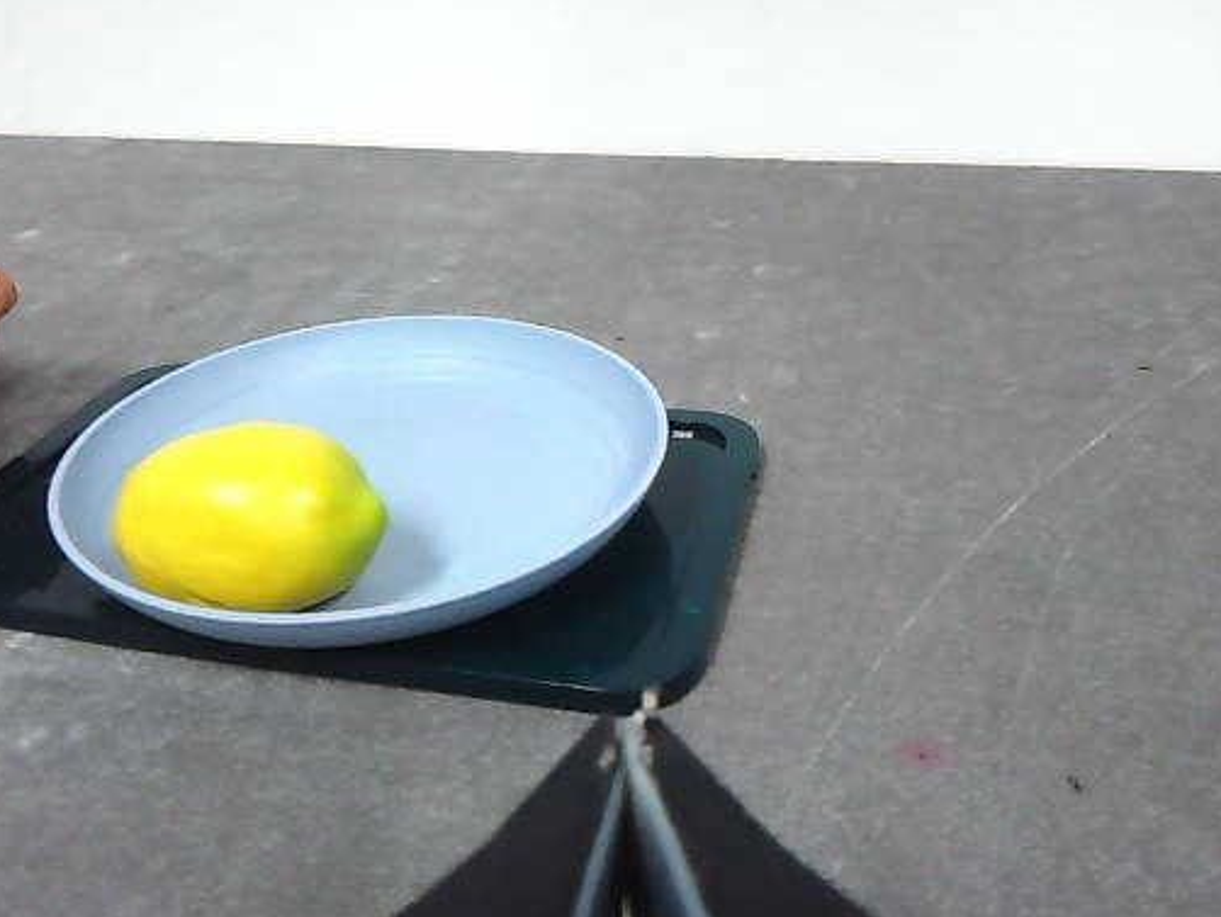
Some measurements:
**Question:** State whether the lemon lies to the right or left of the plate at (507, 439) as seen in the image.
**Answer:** Left

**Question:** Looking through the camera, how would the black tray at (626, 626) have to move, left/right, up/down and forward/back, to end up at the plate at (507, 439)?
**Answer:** Left: 4.4 cm, up: 6.2 cm, forward: 8.0 cm

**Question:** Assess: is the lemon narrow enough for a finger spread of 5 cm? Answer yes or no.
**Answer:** No

